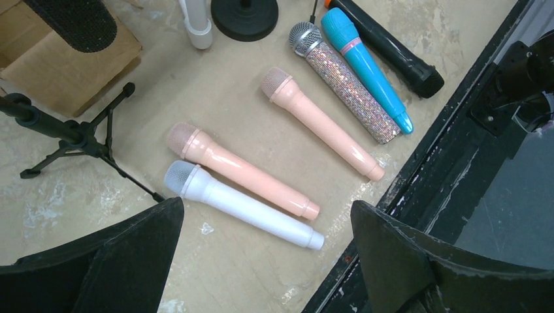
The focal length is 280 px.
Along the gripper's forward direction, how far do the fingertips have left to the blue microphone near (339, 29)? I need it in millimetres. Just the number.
367
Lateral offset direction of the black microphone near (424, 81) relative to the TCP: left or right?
right
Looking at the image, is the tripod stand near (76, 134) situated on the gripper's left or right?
left
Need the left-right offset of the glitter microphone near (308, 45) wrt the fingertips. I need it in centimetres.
right 5.0
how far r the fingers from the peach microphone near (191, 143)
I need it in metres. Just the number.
0.252
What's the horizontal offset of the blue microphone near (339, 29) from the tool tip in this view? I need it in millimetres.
right 100
